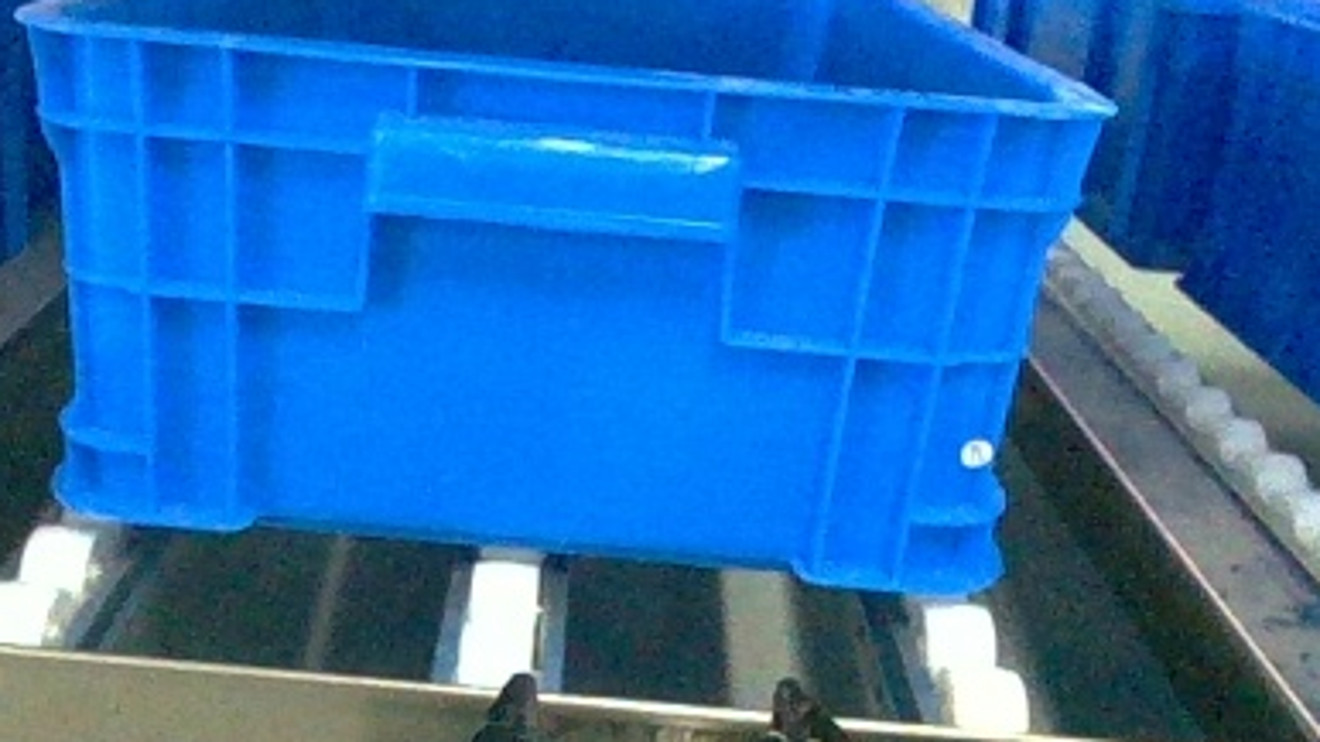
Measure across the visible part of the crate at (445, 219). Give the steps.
True span ≈ 28.4 cm
Opposite edges: (64, 184), (1041, 275)
Span in the image = √((1041 - 64)² + (275 - 184)²) = 981 px
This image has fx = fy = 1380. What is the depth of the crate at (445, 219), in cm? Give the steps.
Depth = focal length × true span / span in the image = 1380 × 28.4 / 981 = 40.0 cm
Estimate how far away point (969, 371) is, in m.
0.41
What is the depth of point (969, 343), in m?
0.40
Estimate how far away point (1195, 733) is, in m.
0.41
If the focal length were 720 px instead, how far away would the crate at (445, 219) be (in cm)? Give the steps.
Depth = focal length × true span / span in the image = 720 × 28.4 / 981 = 20.8 cm
